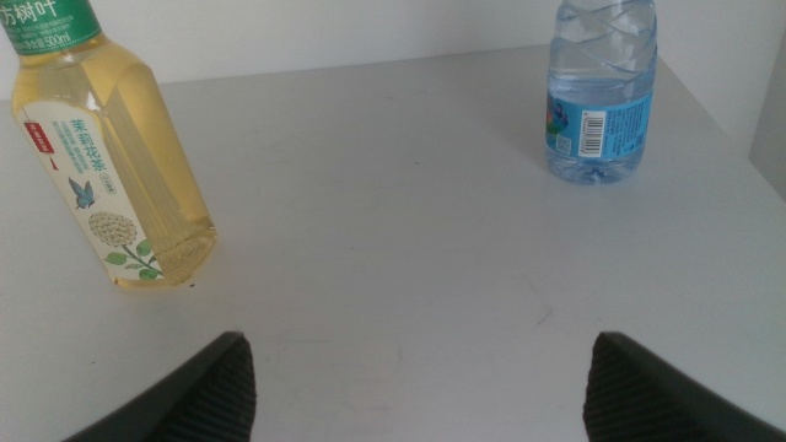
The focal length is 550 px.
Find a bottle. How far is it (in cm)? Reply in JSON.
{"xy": [89, 109], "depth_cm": 27.4}
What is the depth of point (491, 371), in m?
0.273
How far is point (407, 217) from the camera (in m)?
0.380
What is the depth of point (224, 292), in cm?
34.3
